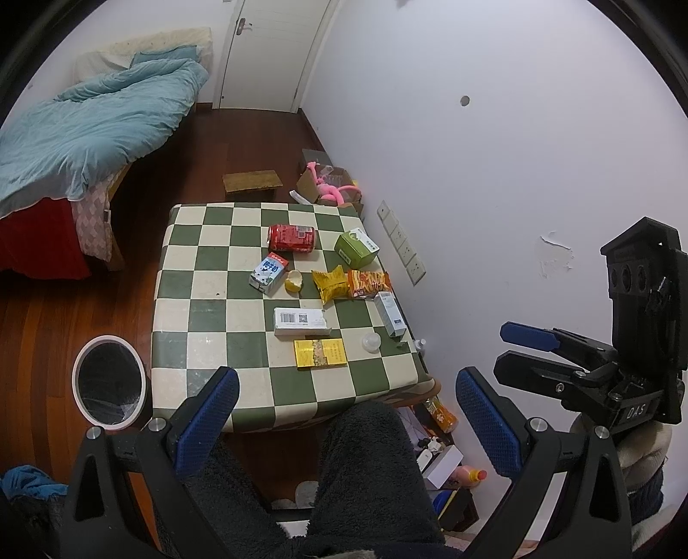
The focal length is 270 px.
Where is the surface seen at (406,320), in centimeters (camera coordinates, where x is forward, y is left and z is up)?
(110.0, -25.1, -12.1)

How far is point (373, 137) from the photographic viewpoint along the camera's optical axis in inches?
47.55

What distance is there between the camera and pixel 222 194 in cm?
126.6

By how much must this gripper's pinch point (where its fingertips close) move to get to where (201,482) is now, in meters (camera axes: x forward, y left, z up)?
(0.135, 0.212, -0.244)

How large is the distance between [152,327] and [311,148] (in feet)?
6.409

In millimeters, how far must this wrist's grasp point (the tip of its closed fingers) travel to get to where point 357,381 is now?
394

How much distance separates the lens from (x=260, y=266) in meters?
0.535

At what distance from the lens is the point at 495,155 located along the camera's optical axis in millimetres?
635

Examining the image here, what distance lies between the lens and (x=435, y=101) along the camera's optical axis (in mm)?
799

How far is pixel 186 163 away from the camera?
1321mm

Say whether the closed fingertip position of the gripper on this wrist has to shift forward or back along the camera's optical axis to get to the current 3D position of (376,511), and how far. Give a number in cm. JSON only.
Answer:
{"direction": "forward", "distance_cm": 15.2}

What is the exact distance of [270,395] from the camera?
1.400ft

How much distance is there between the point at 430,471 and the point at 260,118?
2860 millimetres

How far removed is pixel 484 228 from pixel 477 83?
0.533 metres

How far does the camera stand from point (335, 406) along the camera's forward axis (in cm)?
46.3

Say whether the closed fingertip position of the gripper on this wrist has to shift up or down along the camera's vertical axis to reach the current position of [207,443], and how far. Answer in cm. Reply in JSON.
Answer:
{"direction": "down", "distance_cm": 1.8}

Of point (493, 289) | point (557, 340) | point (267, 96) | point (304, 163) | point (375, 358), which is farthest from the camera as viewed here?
point (267, 96)

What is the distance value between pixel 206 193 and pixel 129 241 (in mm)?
509

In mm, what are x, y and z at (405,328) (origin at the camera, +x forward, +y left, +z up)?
(571, -130, -81)

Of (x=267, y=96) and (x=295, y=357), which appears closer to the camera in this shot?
(x=295, y=357)

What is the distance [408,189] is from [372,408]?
0.881 metres

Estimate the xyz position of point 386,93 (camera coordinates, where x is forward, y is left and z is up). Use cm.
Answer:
(105.5, -20.2, 101.4)

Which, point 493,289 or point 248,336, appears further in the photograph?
point 493,289

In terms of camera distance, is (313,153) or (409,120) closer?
(409,120)

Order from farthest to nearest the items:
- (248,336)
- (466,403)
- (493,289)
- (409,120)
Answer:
1. (409,120)
2. (493,289)
3. (248,336)
4. (466,403)

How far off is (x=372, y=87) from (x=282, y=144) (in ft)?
3.058

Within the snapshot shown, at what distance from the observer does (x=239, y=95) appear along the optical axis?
192.4 cm
